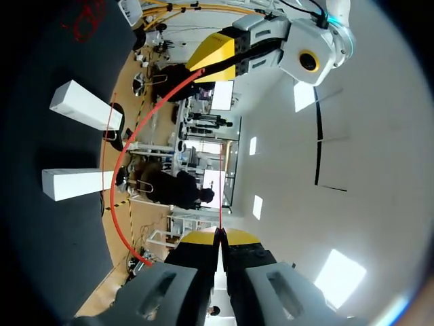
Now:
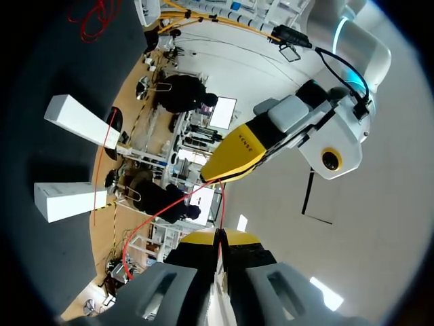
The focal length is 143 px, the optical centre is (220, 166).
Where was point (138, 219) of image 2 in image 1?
[154, 214]
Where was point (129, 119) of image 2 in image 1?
[131, 115]
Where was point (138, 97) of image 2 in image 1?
[136, 94]
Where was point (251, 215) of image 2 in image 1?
[265, 194]
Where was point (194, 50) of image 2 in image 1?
[184, 40]
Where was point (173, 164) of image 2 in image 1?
[181, 151]
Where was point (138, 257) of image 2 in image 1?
[159, 251]
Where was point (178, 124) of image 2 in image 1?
[179, 113]
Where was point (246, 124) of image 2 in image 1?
[217, 33]
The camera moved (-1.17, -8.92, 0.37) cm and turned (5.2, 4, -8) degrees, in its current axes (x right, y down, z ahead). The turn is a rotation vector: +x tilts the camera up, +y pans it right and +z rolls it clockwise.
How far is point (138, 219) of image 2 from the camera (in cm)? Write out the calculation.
Same point in image 1: (154, 214)
Lens distortion: too large to triangulate
Depth ≈ 280.6 cm
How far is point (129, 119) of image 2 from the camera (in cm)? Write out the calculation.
Same point in image 1: (131, 115)
Lens distortion: too large to triangulate
Depth ≈ 164.2 cm
